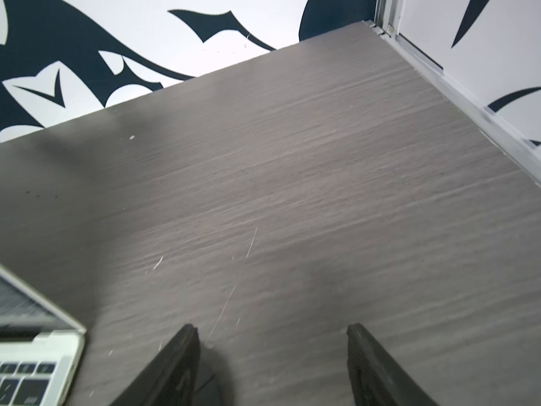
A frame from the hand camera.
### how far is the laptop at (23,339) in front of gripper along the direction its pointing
6.0 centimeters

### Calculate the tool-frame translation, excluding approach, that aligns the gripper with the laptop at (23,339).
21.5 centimeters left, then 9.2 centimeters down

